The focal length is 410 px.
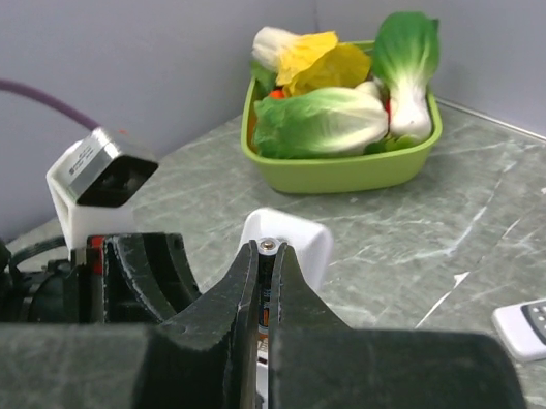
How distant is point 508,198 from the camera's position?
0.53 meters

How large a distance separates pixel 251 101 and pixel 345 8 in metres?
0.31

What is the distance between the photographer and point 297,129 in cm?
50.1

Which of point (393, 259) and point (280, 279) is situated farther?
point (393, 259)

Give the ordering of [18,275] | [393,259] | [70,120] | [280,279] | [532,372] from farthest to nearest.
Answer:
[70,120]
[393,259]
[532,372]
[18,275]
[280,279]

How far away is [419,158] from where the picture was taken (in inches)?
20.56

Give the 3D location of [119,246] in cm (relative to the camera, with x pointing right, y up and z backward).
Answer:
(-8.1, -2.2, -21.6)

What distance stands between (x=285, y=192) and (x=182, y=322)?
527mm

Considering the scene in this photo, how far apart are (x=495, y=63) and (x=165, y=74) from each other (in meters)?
0.54

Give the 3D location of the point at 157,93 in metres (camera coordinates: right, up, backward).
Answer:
(-0.200, 0.193, -0.708)

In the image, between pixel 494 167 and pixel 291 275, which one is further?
pixel 494 167

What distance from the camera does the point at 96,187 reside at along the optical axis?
22.7 centimetres

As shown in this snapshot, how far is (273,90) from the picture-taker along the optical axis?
2.202 feet

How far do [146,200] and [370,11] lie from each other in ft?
1.74

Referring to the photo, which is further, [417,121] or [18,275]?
[417,121]

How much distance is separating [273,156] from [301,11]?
440 millimetres

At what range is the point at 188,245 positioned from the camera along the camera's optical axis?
559 mm

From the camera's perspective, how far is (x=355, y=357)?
1.25 inches

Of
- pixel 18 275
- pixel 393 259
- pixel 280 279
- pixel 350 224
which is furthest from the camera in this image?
pixel 350 224

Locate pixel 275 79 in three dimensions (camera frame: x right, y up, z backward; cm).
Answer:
(0.4, 20.7, -67.1)

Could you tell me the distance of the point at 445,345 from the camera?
0.105ft

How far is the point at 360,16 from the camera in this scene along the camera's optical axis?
77.4 centimetres

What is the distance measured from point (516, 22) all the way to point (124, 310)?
0.64 metres
